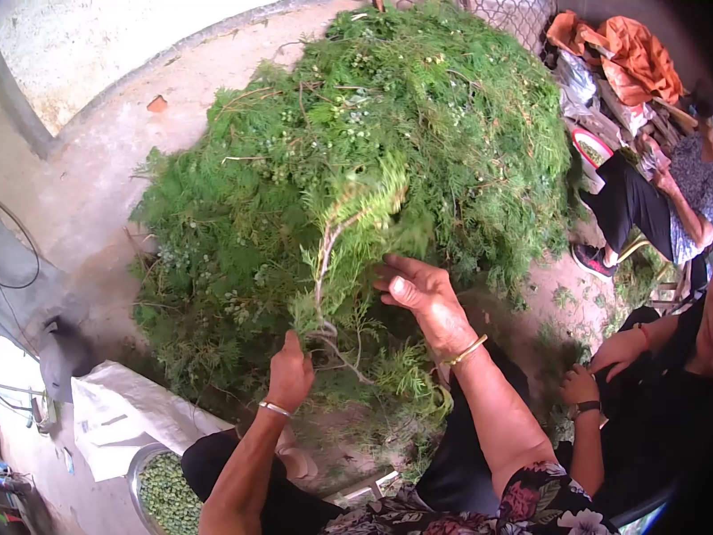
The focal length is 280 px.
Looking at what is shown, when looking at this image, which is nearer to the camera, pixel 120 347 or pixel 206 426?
pixel 206 426

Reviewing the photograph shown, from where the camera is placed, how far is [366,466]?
62.4 cm

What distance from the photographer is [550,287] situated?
79.6cm

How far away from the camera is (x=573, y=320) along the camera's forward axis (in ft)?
2.398

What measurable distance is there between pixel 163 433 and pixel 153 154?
870mm

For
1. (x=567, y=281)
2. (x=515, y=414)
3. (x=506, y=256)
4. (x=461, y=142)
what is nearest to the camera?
(x=515, y=414)

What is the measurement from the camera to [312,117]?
0.661 meters

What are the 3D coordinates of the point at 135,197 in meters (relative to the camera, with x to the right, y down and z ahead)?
(-0.788, -0.250, 0.727)

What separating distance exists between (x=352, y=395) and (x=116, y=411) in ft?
2.543

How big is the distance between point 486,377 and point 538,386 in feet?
1.950

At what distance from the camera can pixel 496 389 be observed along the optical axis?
0.883 feet

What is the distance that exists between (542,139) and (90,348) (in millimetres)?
2044

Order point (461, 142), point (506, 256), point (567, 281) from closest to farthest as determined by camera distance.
point (461, 142) < point (506, 256) < point (567, 281)

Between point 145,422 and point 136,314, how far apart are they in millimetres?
515

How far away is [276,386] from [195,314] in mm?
523

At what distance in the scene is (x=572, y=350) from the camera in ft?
2.260

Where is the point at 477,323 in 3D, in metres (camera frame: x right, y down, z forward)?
(0.353, 0.162, 0.733)

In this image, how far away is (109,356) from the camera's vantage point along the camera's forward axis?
0.795 metres

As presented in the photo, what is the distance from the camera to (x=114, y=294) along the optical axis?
83.3 cm

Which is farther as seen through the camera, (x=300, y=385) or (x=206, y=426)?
(x=206, y=426)

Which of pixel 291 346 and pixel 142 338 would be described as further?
pixel 142 338

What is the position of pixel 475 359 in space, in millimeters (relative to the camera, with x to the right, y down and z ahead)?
(138, 105, 283)

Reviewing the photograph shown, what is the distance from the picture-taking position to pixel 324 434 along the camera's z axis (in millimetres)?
674
